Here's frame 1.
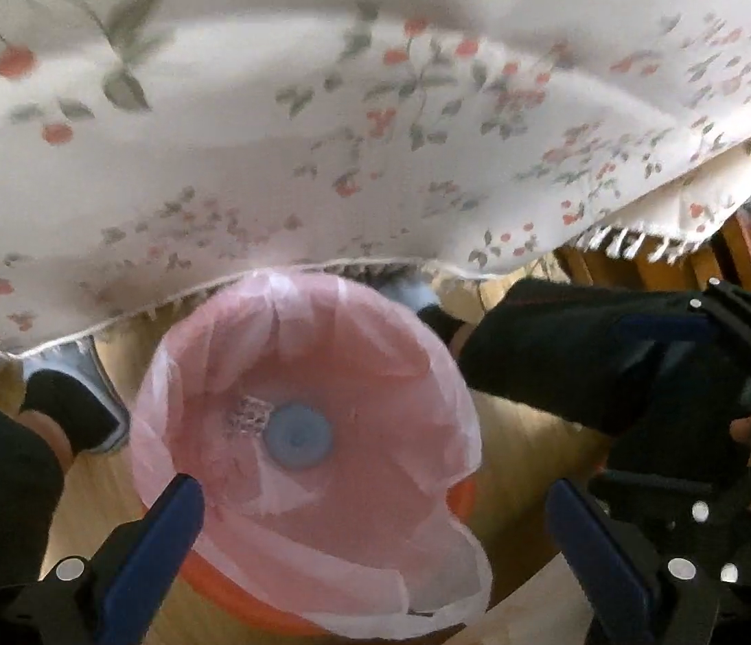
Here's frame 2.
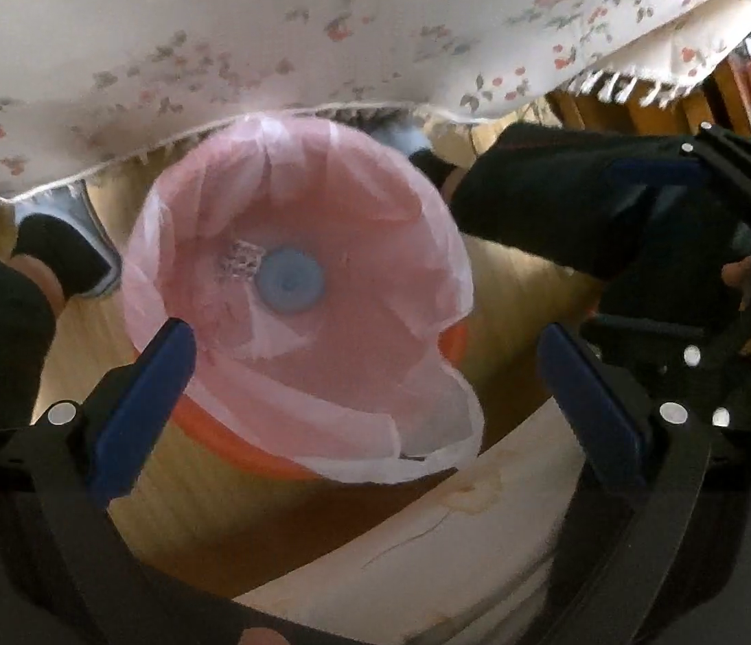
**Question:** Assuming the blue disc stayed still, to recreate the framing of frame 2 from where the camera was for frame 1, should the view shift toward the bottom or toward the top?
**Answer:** toward the bottom

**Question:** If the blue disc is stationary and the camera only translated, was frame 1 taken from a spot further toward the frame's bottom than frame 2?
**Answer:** no

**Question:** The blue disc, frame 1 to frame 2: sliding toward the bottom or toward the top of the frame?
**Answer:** toward the top

